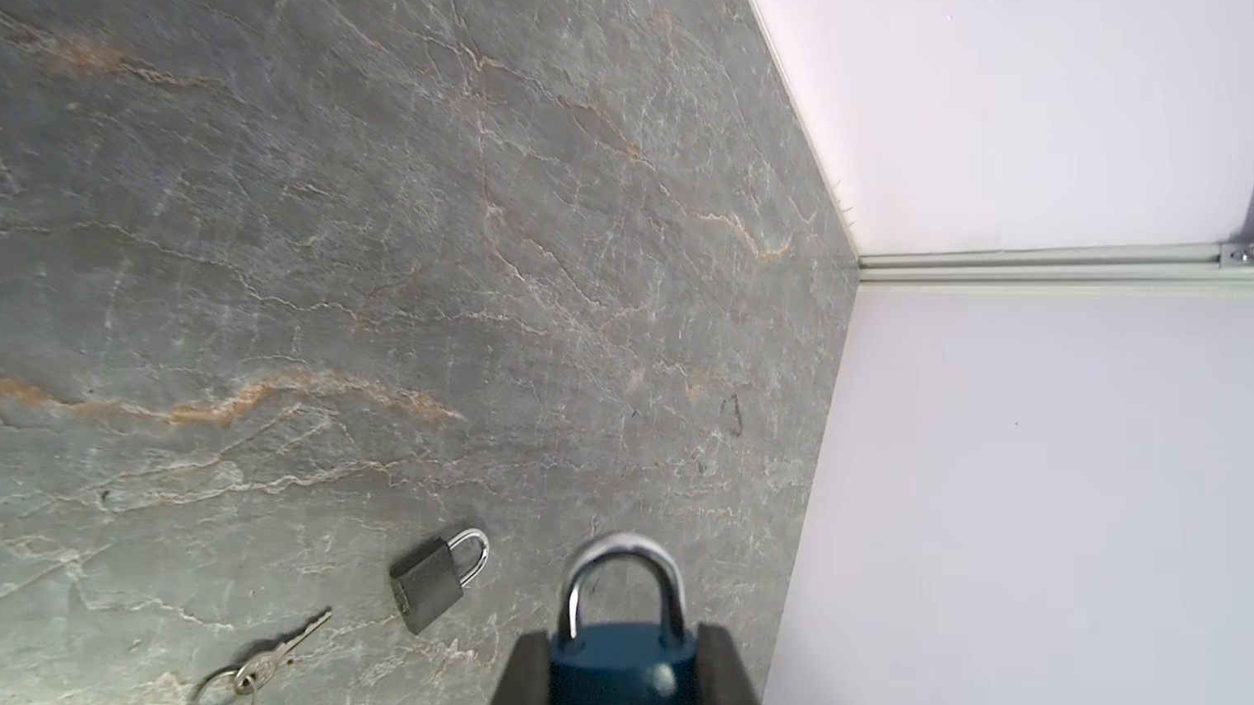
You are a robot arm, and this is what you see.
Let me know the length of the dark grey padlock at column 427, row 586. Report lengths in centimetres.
roughly 5.4cm
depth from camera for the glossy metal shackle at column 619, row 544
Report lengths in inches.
roughly 3.6in
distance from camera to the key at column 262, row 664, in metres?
roughly 0.222m
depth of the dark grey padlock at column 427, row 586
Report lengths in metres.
roughly 0.265m
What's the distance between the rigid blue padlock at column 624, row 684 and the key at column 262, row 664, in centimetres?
roughly 21.4cm
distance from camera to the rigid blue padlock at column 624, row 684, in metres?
roughly 0.079m
